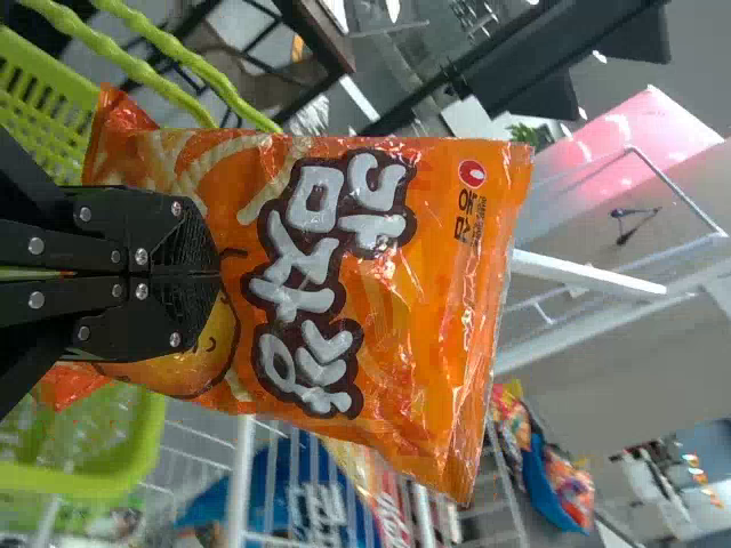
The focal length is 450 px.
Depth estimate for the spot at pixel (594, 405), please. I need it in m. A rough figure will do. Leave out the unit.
1.67
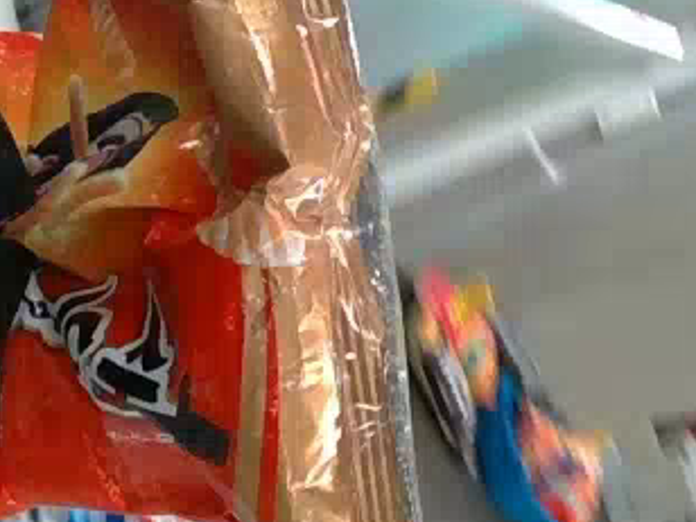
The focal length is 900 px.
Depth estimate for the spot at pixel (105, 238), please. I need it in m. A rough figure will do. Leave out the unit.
0.16
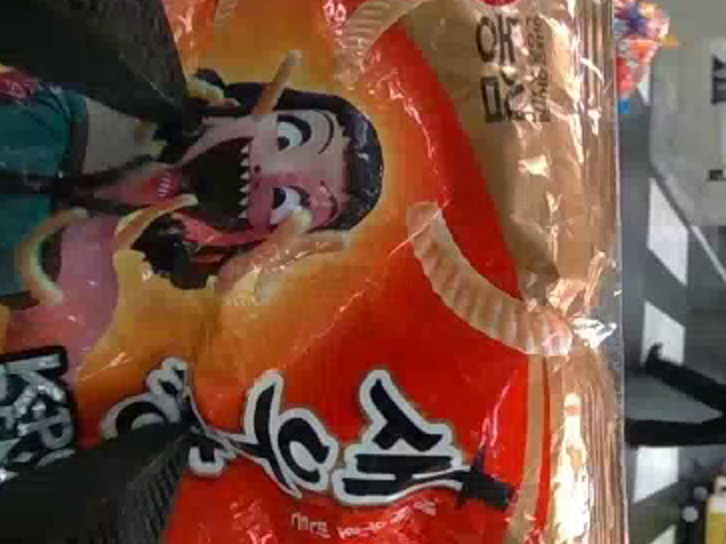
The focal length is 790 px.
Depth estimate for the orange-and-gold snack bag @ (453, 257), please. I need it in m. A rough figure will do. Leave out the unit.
0.16
